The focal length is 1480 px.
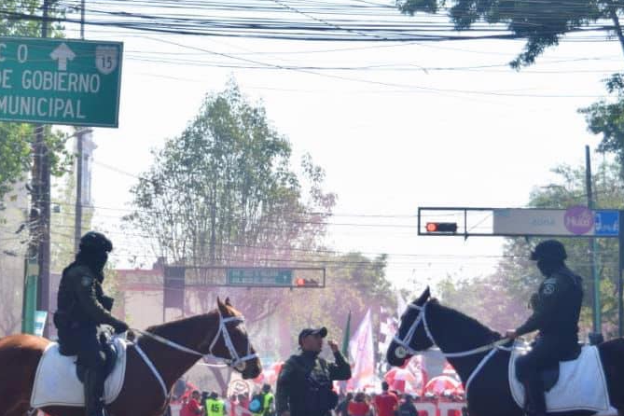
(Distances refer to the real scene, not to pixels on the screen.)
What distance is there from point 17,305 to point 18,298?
52 cm

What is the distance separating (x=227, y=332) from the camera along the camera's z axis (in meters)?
15.1

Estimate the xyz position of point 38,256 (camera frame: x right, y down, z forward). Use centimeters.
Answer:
(-842, 151, 4566)

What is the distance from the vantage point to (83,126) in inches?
905

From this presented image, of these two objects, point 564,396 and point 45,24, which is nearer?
point 564,396

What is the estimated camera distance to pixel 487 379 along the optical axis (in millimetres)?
14425

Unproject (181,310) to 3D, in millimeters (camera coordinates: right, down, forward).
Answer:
(-6945, 5434, 78727)

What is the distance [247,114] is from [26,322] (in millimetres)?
37064

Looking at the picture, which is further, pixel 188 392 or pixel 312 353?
pixel 188 392

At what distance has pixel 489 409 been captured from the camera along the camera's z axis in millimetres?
14312

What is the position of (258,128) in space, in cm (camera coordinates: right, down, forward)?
(-278, -417, 7757)

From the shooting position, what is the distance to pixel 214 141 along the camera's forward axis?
252ft

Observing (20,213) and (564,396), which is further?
(20,213)

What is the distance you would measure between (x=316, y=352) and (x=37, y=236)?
32459 millimetres

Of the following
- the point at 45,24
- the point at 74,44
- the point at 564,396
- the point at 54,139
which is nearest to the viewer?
the point at 564,396

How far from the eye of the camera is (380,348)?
75.6 m

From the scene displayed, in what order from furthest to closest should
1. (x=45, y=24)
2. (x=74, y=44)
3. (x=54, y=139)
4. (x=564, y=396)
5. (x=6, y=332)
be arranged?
(x=6, y=332) → (x=54, y=139) → (x=45, y=24) → (x=74, y=44) → (x=564, y=396)

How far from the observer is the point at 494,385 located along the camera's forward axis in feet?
47.1

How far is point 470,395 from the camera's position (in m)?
14.5

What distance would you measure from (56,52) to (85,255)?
8.61 m

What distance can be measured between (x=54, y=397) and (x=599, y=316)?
4791 centimetres

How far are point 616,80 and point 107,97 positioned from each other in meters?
18.8

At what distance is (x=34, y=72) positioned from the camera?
22628 millimetres
